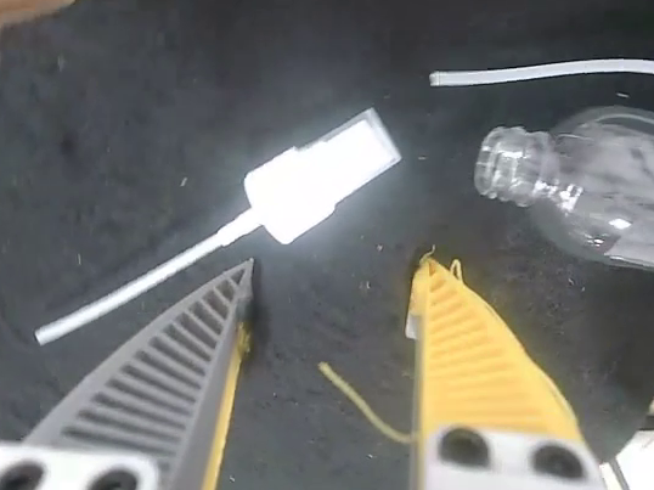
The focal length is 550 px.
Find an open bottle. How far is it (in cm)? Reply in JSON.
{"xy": [624, 200], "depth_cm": 15.8}
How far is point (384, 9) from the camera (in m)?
0.157
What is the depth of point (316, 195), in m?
0.179
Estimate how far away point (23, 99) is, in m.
0.175
